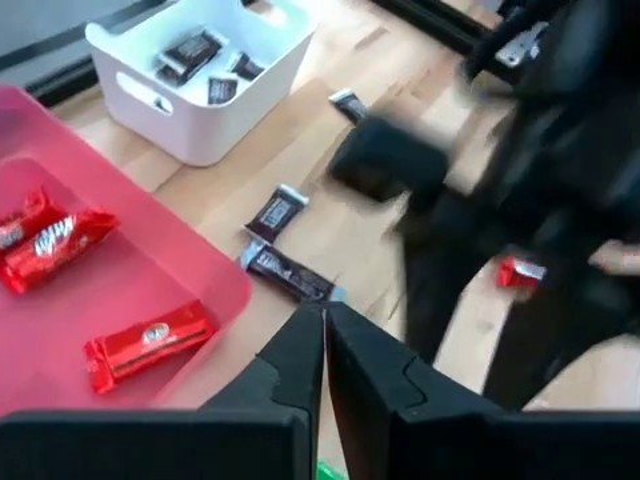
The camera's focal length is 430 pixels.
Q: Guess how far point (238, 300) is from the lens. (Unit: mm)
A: 287 mm
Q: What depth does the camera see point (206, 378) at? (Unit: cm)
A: 29.7 cm
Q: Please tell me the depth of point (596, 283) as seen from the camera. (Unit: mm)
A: 192 mm
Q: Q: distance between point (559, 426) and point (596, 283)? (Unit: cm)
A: 18.4 cm
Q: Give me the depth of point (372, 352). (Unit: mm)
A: 77 mm
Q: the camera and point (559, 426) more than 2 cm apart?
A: yes
